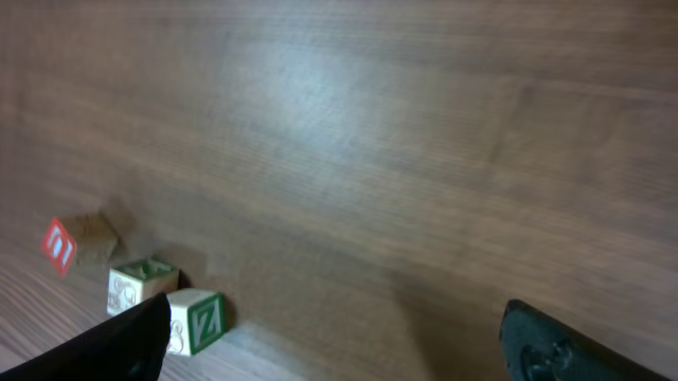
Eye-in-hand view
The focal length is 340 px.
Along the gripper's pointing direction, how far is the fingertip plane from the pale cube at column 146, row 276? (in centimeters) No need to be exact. 10cm
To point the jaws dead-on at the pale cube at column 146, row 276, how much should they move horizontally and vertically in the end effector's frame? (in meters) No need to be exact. left 0.12m, down 0.07m
